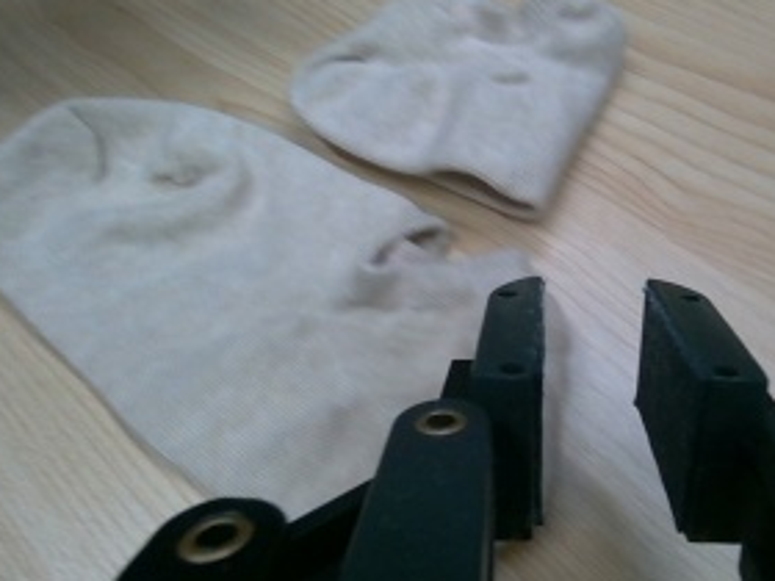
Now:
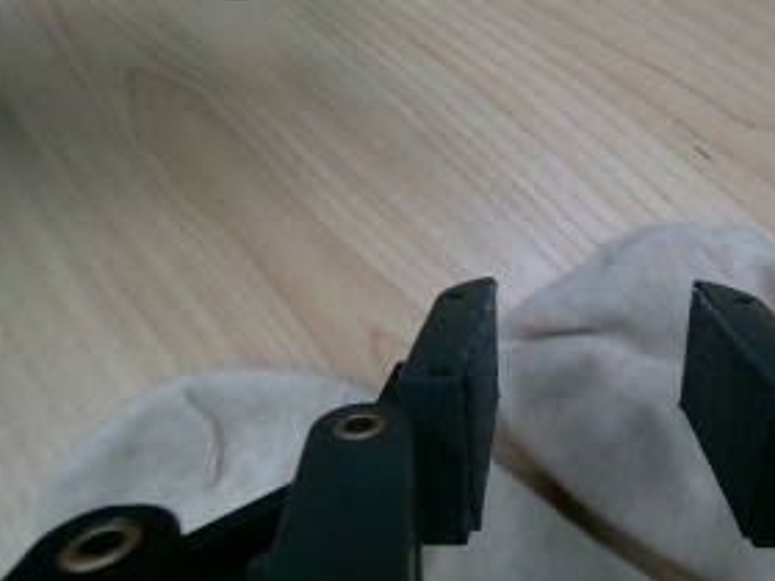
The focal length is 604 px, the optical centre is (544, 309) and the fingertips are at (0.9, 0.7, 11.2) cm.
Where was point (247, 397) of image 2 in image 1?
[117, 116]
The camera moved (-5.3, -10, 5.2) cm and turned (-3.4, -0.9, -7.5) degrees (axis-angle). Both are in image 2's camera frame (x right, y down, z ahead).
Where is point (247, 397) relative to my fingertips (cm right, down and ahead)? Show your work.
In image 1: (117, 116)
Lens distortion: small
With the camera's turn undone = (117, 116) rotated by (3.4, 0.9, 7.5) degrees = (153, 23)
Parallax in y = 23 - 397 = -374 px
Pixels from centre = 23 - 309 = -286 px
Depth = (focal length × move down - pixels from centre × move ahead) / parallax = (604 × (-10) - (-286) × 5.2) / (-374) = (-6040 - (-1487.2)) / (-374) = -4552.8 / (-374) = 12.2 cm
Right of the camera = (x - centre x) × depth / focal length = (247 - 544) × 12.2 / 604 = -6.0 cm
Down from the camera = (y - centre y) × depth / focal length = (397 - 309) × 12.2 / 604 = 1.8 cm
Offset = (right, down, depth) - fingertips = (-6.0, 1.8, 12.2) - (0.9, 0.7, 11.2) = (-6.9, 1.1, 1.0) cm
Would closing now pinch that exact spot? no
